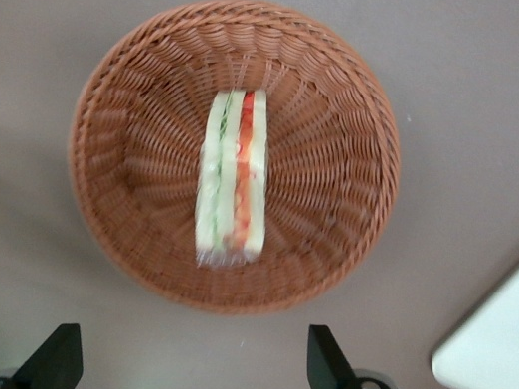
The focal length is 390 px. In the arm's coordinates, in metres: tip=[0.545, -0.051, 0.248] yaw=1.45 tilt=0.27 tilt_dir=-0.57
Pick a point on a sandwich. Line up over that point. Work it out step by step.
Sandwich: pixel (233, 177)
Where the gripper would land: (230, 204)
Gap right in the picture: about 0.001 m
Gap up in the picture: about 0.015 m
Picture right, in the arm's axes = (cos(yaw), sin(yaw)) = (cos(1.45), sin(1.45)) = (0.121, 0.993)
Picture up, in the arm's axes = (-sin(yaw), cos(yaw)) = (-0.993, 0.121)
Move = gap right * picture right + gap up * picture up = 0.001 * (0.121, 0.993) + 0.015 * (-0.993, 0.121) = (-0.015, 0.003) m
Goal = tip + move = (0.545, -0.051) + (-0.015, 0.003) = (0.530, -0.048) m
Length of the move = sqrt((-0.015)^2 + 0.003^2) = 0.015 m
Already lined up (within 0.02 m)? 0.015 < 0.02, so yes
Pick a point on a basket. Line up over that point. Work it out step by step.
Basket: pixel (109, 217)
Where the gripper would land: (230, 204)
Gap right in the picture: about -0.129 m
Gap up in the picture: about -0.049 m
Picture right, in the arm's axes = (cos(yaw), sin(yaw)) = (cos(1.45), sin(1.45)) = (0.121, 0.993)
Picture up, in the arm's axes = (-sin(yaw), cos(yaw)) = (-0.993, 0.121)
Move = gap right * picture right + gap up * picture up = -0.129 * (0.121, 0.993) + (-0.049) * (-0.993, 0.121) = (0.033, -0.134) m
Goal = tip + move = (0.545, -0.051) + (0.033, -0.134) = (0.578, -0.185) m
Length of the move = sqrt(0.033^2 + (-0.134)^2) = 0.138 m
Already lined up (within 0.02 m)? 0.138 >= 0.02, so no
